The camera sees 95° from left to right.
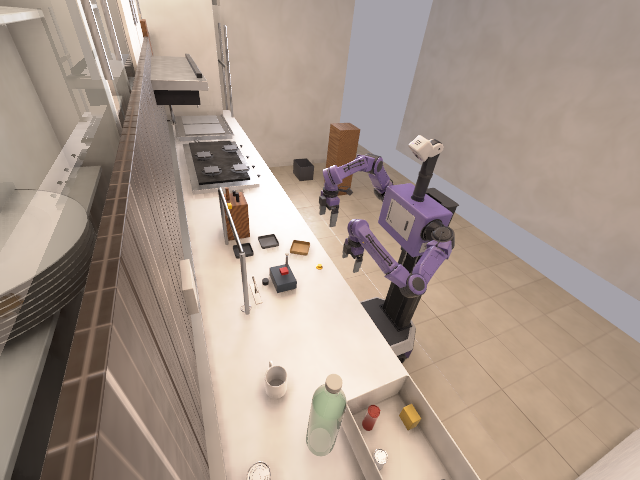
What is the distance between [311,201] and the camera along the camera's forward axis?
3.893m

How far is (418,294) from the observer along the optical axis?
3.927ft

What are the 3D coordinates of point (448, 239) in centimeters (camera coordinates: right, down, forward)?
(57.1, -0.2, 130.3)

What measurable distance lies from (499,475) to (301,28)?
15.244ft

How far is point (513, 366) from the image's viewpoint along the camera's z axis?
220.5 cm

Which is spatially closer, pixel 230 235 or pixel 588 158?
pixel 230 235

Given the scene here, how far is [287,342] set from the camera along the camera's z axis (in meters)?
1.169

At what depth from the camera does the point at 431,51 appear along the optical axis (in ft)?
15.250

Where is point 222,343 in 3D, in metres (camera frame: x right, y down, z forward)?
(-0.379, 0.402, 1.139)

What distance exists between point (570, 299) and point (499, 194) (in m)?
1.699

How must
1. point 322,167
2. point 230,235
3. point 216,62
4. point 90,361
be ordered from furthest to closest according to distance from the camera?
point 322,167 > point 216,62 > point 230,235 > point 90,361

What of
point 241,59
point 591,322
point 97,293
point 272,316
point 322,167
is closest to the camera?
point 97,293

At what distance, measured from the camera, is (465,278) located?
2949mm

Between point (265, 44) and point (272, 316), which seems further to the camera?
point (265, 44)

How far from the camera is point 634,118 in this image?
272.0 cm

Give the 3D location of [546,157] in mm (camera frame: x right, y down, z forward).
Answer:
(2655, -967, 3438)

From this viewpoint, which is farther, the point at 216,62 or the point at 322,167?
the point at 322,167

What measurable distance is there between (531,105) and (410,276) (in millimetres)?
3573

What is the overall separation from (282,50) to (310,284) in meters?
3.537

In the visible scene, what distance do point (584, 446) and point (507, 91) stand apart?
3750 mm

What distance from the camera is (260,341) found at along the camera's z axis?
1.161 metres

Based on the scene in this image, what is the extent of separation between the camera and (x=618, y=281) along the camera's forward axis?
303.7 cm

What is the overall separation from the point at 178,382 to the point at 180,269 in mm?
550
